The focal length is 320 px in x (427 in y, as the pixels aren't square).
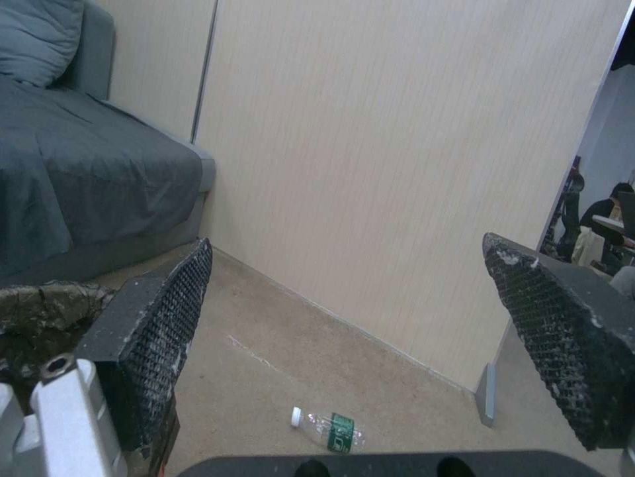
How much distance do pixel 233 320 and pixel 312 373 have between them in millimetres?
285

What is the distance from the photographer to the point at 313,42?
3.853 ft

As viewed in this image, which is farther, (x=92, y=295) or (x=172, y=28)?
(x=172, y=28)

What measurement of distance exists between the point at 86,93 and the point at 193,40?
476 millimetres

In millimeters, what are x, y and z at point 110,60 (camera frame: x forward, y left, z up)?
(1401, 910, 589)

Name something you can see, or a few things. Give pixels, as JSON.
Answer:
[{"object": "clear green-labelled bottle", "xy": [327, 431]}]

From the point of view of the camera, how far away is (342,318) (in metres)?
1.319

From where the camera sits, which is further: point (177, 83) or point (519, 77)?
point (177, 83)

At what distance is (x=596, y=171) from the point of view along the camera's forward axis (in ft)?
14.812

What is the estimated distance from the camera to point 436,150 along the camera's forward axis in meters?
1.115

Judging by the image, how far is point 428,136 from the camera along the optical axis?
3.660 ft

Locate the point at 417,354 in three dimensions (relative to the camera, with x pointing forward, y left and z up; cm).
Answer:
(125.9, -38.4, -33.2)

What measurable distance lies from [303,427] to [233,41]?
108.0 cm

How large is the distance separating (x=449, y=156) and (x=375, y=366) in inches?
23.72

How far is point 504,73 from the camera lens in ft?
3.342

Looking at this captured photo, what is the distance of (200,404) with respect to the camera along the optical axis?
73.3cm

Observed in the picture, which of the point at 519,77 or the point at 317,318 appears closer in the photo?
the point at 519,77

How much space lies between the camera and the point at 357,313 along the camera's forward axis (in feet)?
4.270
